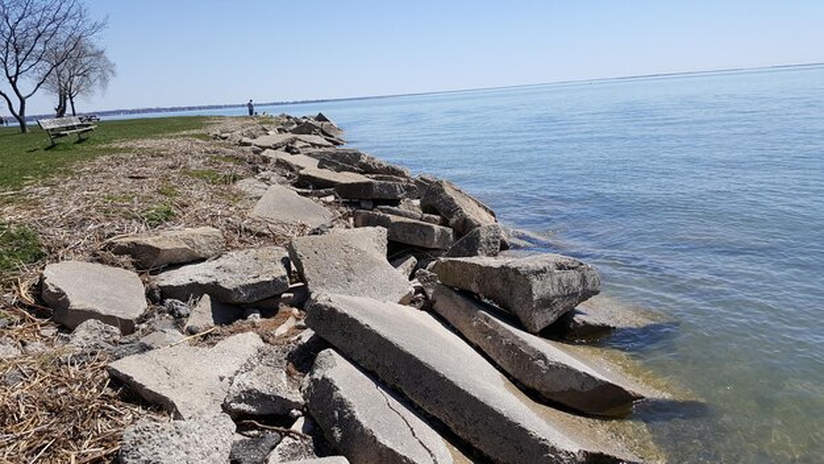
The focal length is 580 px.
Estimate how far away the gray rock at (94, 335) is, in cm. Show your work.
Edges: (69, 335), (120, 335)
Actual size ≈ 36.7 cm
Size in pixels = 120 - 69 = 51 px
Distance = focal length × actual size / size in pixels = 580 × 36.7 / 51 = 417.4 cm
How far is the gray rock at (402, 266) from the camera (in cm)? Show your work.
Edges: (392, 260), (410, 278)
Actual size ≈ 29.5 cm
Size in pixels = √((410 - 392)² + (278 - 260)²) = 25 px
Distance = focal length × actual size / size in pixels = 580 × 29.5 / 25 = 684.4 cm
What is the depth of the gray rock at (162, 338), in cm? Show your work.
Edges: (139, 342), (184, 335)
Actual size ≈ 32.6 cm
Size in pixels = √((184 - 139)² + (342 - 335)²) = 46 px
Distance = focal length × actual size / size in pixels = 580 × 32.6 / 46 = 411.0 cm
